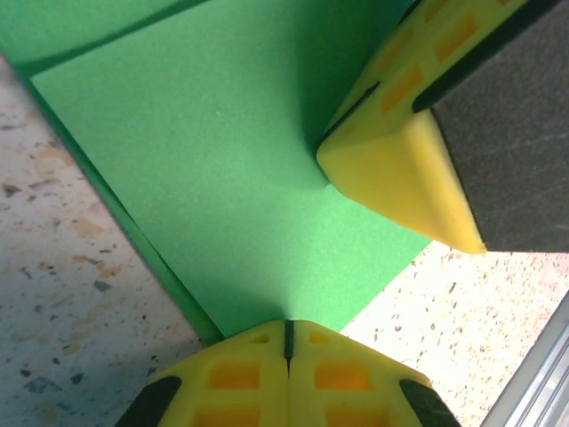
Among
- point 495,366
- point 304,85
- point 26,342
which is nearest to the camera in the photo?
point 26,342

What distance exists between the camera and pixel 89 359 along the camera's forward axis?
0.068 meters

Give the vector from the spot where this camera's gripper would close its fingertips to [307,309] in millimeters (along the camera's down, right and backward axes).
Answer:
(-7, 5, -4)

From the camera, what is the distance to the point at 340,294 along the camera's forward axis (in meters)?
0.103

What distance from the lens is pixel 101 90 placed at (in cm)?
6.0

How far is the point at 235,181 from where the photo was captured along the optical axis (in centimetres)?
7.8

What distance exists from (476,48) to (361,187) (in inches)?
1.46

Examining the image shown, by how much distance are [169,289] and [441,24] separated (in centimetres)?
7.5

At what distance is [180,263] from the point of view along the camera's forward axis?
2.92 inches

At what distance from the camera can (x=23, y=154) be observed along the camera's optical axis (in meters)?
0.057

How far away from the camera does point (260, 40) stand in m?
0.075

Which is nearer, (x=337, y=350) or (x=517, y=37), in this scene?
(x=517, y=37)

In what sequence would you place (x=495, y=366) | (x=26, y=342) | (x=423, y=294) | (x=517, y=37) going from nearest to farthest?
(x=517, y=37), (x=26, y=342), (x=423, y=294), (x=495, y=366)

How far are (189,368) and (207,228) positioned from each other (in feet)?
0.093

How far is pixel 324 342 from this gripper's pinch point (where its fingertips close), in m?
0.019

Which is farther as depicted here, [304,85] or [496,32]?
[304,85]

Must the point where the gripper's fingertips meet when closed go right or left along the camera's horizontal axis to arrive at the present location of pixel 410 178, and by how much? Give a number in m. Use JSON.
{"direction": "right", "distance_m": 0.022}

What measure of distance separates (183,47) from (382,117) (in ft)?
0.133

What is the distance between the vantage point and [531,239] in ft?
0.209

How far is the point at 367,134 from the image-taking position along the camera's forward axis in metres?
0.065

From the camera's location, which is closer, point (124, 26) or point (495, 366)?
point (124, 26)

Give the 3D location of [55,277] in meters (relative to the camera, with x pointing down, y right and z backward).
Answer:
(0.012, -0.042, -0.063)

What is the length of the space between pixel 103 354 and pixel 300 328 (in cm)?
4.3

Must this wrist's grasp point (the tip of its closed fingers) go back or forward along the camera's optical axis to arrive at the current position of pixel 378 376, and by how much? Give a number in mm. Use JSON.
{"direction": "back", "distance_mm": 30}

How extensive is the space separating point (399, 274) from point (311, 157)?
0.057 meters

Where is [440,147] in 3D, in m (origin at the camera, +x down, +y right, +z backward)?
(-0.010, 0.025, -0.055)

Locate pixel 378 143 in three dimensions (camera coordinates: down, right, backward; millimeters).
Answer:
(-12, 17, -62)
